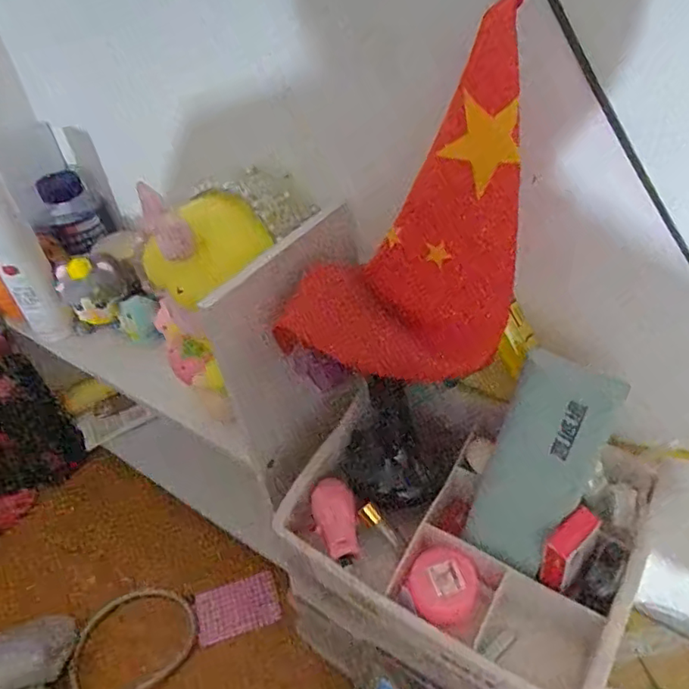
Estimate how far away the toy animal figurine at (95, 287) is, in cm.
58.9
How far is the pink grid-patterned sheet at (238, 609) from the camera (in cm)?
61.3
